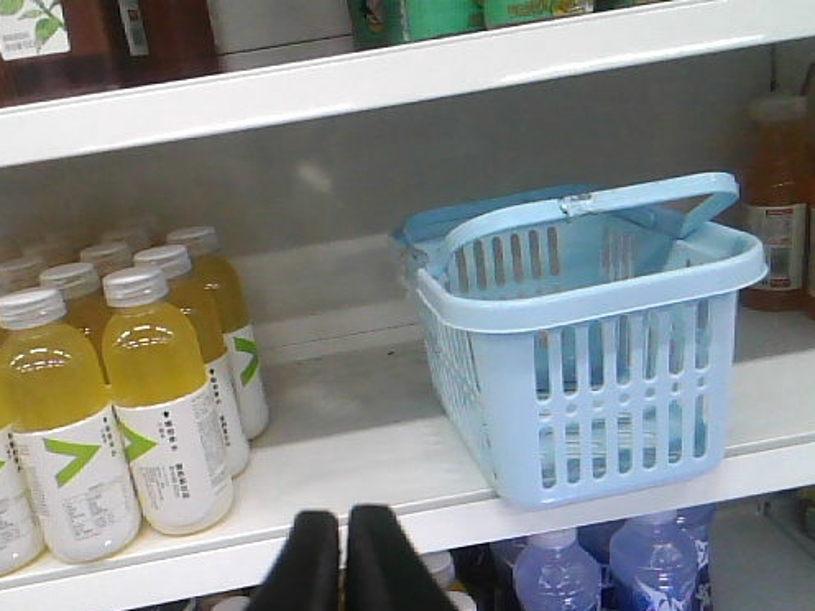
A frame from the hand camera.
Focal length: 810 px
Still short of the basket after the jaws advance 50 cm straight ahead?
no
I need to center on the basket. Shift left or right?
right
